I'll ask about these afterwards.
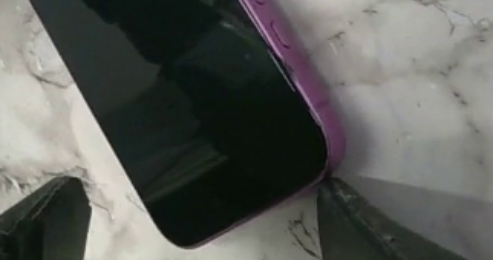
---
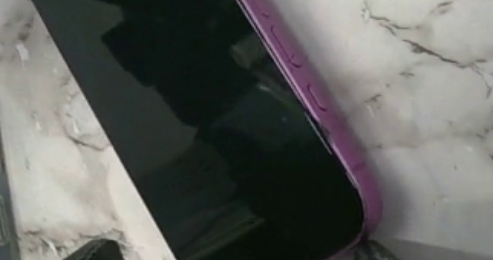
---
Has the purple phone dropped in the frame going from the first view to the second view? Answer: yes
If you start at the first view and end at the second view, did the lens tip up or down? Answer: up
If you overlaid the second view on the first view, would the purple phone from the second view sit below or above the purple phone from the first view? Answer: below
